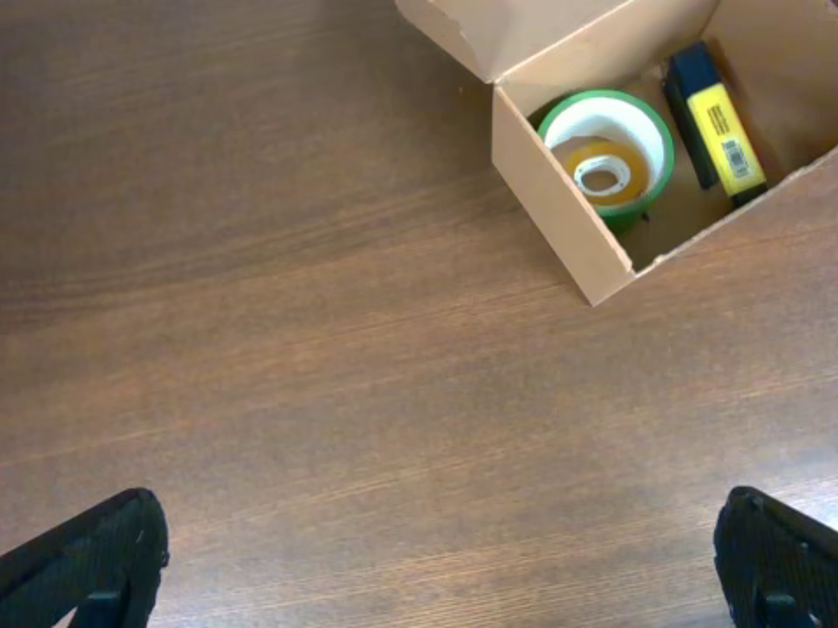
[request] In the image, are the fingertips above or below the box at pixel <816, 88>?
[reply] The fingertips appear below the box at pixel <816, 88> in the image.
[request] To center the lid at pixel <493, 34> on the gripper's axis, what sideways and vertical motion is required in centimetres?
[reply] Jog 2.7 centimeters right and 7.5 centimeters up.
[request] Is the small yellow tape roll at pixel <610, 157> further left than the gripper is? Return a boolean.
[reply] False
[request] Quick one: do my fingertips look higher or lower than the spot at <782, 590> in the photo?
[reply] The fingertips are higher in the photo.
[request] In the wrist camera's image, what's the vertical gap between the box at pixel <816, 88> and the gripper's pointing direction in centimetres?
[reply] Nudge it 4.4 centimeters up.
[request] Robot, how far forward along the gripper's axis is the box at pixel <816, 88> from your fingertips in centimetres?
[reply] I'd say 33.0 centimeters.
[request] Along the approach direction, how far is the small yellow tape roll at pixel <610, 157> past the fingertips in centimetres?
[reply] I'd say 34.2 centimeters.
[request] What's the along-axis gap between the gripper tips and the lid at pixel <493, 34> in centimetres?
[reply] About 30.6 centimeters.
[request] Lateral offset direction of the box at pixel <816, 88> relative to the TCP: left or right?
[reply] For the box at pixel <816, 88>, it's right.
